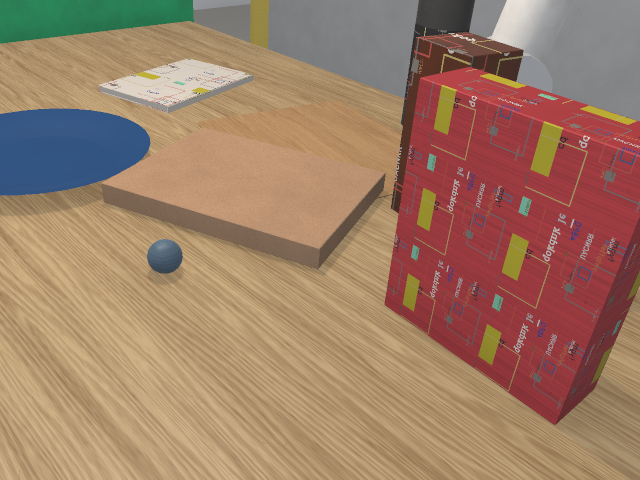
The ball at x=164, y=256 has a depth from the camera of 0.526 m.
The distance of the book at x=175, y=84 from the box at x=518, y=233 is about 0.725 m.
The distance from pixel x=576, y=26 to the ball at x=164, y=256 is 0.857 m.
Looking through the camera, the box at x=518, y=233 is about 0.396 m away.
